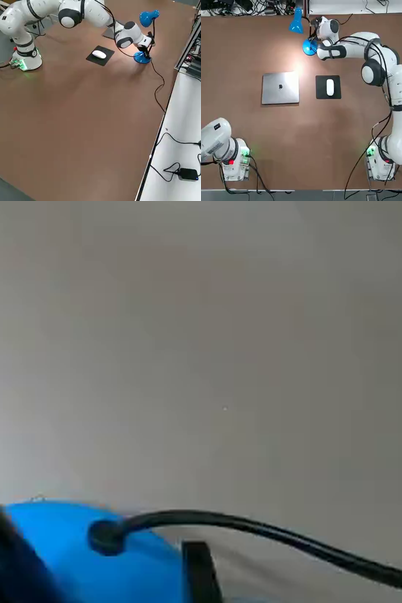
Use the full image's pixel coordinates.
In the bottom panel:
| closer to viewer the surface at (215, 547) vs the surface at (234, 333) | the surface at (215, 547) |
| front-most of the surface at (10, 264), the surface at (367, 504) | the surface at (367, 504) |
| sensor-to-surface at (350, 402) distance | 9 inches |
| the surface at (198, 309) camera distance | 10 inches |
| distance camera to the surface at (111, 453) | 8 inches |
